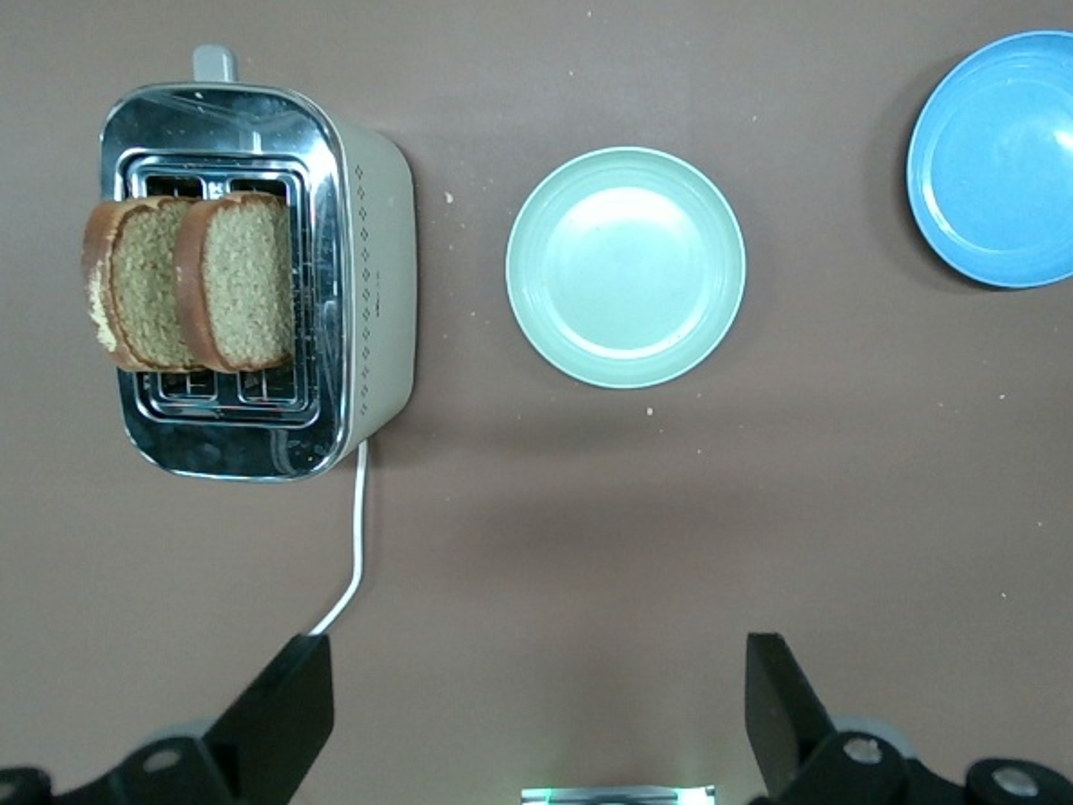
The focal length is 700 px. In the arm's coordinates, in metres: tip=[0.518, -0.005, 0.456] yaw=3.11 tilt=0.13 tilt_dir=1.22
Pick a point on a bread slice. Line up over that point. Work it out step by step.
Bread slice: pixel (231, 256)
Spot straight below the gripper: (595, 341)
Offset right in the image ≈ -0.204 m
Offset up in the image ≈ 0.086 m
Image right, in the arm's axes = (cos(yaw), sin(yaw)) = (cos(3.11), sin(3.11)) = (-1.000, 0.032)
Image up, in the arm's axes = (-sin(yaw), cos(yaw)) = (-0.032, -1.000)
Move = offset right · image right + offset up · image up = -0.204 · (-1.000, 0.032) + 0.086 · (-0.032, -1.000) = (0.201, -0.093) m
New position = tip + move = (0.518, -0.005) + (0.201, -0.093) = (0.719, -0.098) m
Distance to move = √(0.201² + (-0.093)²) = 0.221 m
Lined up before moving (within 0.02 m)? 0.221 ≥ 0.02, so no
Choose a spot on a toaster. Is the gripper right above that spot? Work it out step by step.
Toaster: pixel (207, 138)
Spot straight below the gripper: (595, 341)
Offset right in the image ≈ -0.225 m
Offset up in the image ≈ 0.155 m
Image right, in the arm's axes = (cos(yaw), sin(yaw)) = (cos(3.11), sin(3.11)) = (-1.000, 0.032)
Image up, in the arm's axes = (-sin(yaw), cos(yaw)) = (-0.032, -1.000)
Move = offset right · image right + offset up · image up = -0.225 · (-1.000, 0.032) + 0.155 · (-0.032, -1.000) = (0.220, -0.162) m
New position = tip + move = (0.518, -0.005) + (0.220, -0.162) = (0.738, -0.167) m
Distance to move = √(0.220² + (-0.162)²) = 0.273 m
Lined up (within 0.02 m)? 0.273 ≥ 0.02, so no
